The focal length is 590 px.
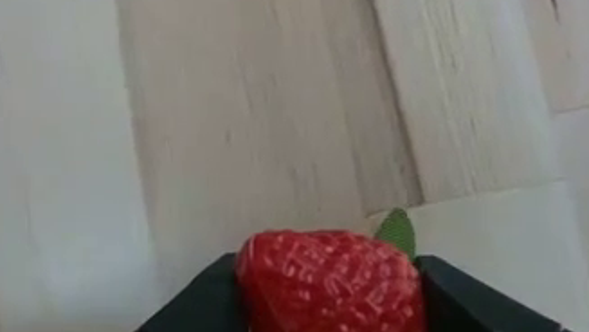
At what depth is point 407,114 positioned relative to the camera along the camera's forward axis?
0.126 meters

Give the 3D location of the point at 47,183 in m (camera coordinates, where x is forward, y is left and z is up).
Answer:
(0.119, 0.050, -0.004)

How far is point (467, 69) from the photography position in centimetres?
12.8

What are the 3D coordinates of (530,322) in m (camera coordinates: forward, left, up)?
(0.077, -0.031, -0.021)

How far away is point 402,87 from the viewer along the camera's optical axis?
12.7 cm

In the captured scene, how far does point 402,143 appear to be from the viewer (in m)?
0.125

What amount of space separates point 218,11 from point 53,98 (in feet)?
0.129

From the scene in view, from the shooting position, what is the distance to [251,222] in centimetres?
12.0

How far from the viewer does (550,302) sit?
121 millimetres

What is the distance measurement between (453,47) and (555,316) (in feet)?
0.198

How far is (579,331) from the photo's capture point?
121 millimetres

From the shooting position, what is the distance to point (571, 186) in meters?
0.125

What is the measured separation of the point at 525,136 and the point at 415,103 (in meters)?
0.025

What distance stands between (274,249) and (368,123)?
4.1 cm

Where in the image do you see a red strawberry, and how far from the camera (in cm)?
(330, 322), 9.1 cm
